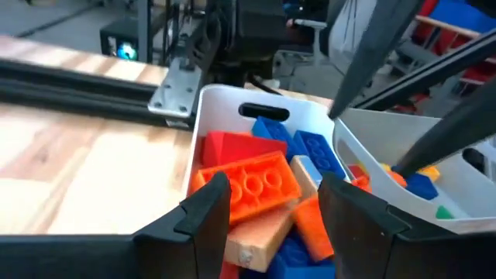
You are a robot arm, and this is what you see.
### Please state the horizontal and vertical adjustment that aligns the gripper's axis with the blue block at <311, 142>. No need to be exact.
Right by 5 cm, down by 3 cm.

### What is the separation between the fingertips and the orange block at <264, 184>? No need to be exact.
4 cm.

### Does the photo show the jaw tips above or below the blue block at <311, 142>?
Below.

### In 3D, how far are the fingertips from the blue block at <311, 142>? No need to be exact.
14 cm.

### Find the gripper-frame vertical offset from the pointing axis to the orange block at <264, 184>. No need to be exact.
Down by 2 cm.

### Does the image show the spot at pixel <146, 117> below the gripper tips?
No.

